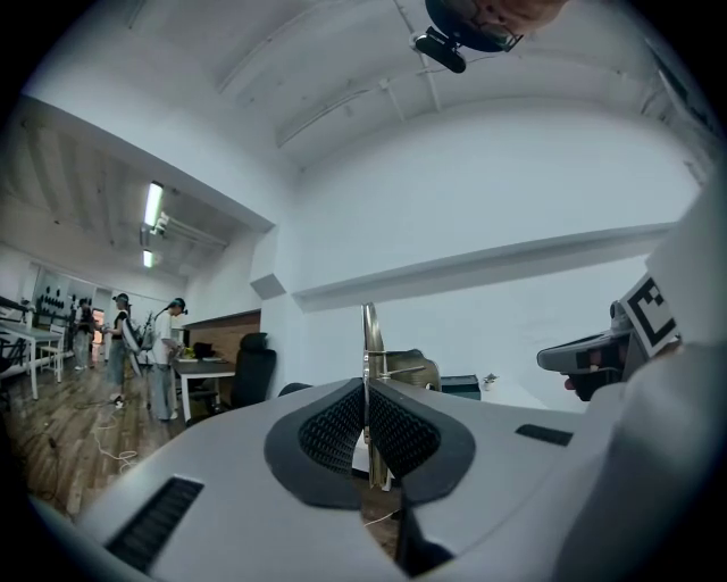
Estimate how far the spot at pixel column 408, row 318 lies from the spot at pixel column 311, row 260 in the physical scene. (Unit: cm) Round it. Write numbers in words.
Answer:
Eighty-nine centimetres.
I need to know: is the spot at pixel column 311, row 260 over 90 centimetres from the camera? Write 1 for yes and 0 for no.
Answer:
1
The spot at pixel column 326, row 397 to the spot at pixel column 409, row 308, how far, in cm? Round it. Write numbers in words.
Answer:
One hundred four centimetres.
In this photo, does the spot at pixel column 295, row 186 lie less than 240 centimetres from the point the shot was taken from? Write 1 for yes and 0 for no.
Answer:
1
